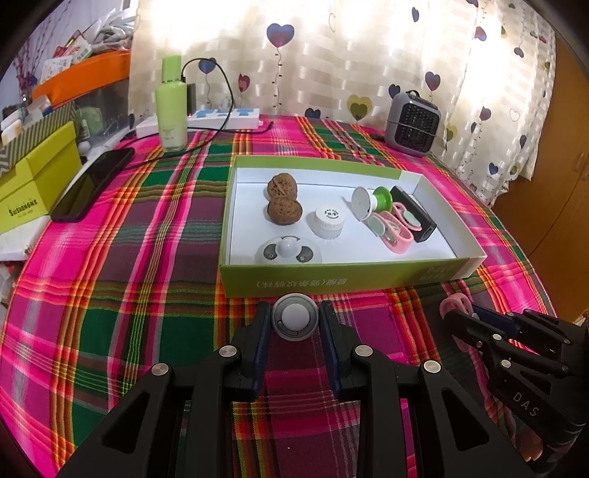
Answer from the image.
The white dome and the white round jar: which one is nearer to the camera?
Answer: white dome
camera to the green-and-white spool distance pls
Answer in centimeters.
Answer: 20.6
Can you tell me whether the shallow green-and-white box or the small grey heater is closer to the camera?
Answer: shallow green-and-white box
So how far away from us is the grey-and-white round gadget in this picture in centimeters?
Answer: 14.9
